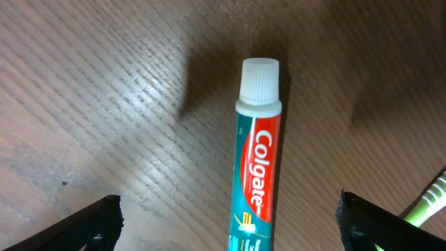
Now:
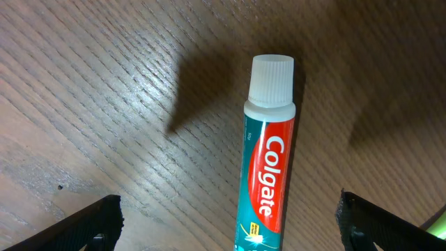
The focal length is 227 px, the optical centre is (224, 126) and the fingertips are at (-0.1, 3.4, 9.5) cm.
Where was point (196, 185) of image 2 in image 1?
[192, 180]
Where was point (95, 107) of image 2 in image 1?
[99, 106]
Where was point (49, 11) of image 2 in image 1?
[59, 19]
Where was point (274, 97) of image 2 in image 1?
[261, 96]
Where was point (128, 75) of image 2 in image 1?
[130, 77]
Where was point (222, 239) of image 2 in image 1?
[217, 231]
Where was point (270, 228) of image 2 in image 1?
[262, 217]
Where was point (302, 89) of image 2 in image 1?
[288, 87]
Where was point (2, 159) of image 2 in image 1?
[9, 156]
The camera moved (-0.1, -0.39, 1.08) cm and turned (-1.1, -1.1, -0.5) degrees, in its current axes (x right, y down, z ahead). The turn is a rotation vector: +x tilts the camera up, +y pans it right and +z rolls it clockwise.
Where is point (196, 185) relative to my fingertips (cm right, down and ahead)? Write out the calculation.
In image 1: (192, 180)
Lens distortion: small
With the camera's turn undone = (192, 180) rotated by (1.1, 1.1, 0.5) degrees = (196, 175)
Shift in y = 175 − 185 = -10 px
Pixels from centre = 175 − 126 = 49 px
Depth = (focal length × move down − pixels from centre × move ahead) ÷ shift = (227 × (-0.39) − 49 × 1.08) ÷ (-10) = (-88.53 − 52.92) ÷ (-10) = -141.45 ÷ (-10) = 14.1 cm
Right of the camera = (x − centre x) × depth ÷ focal length = (196 − 224) × 14.1 ÷ 227 = -1.7 cm
Down from the camera = (y − centre y) × depth ÷ focal length = (185 − 126) × 14.1 ÷ 227 = 3.7 cm
From the fingertips = (right, down, depth) − fingertips = (-1.7, 3.7, 14.1) − (-0.1, 3.4, 9.5) = (-1.6, 0.3, 4.6) cm
Between the fingers? no
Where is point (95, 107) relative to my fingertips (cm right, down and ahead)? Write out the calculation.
In image 1: (99, 106)
Lens distortion: small
With the camera's turn undone = (99, 106) rotated by (1.1, 1.1, 0.5) degrees = (105, 101)
Shift in x = 105 − 95 = 10 px
Pixels from centre = 105 − 224 = -119 px
Depth = (focal length × move right − pixels from centre × move ahead) ÷ shift = (227 × (-0.1) − (-119) × 1.08) ÷ 10 = (-22.7 − (-128.52)) ÷ 10 = 105.82 ÷ 10 = 10.6 cm
Right of the camera = (x − centre x) × depth ÷ focal length = (95 − 224) × 10.6 ÷ 227 = -6.0 cm
Down from the camera = (y − centre y) × depth ÷ focal length = (107 − 126) × 10.6 ÷ 227 = -0.9 cm
From the fingertips = (right, down, depth) − fingertips = (-6.0, -0.9, 10.6) − (-0.1, 3.4, 9.5) = (-5.9, -4.3, 1.1) cm
Between the fingers? no
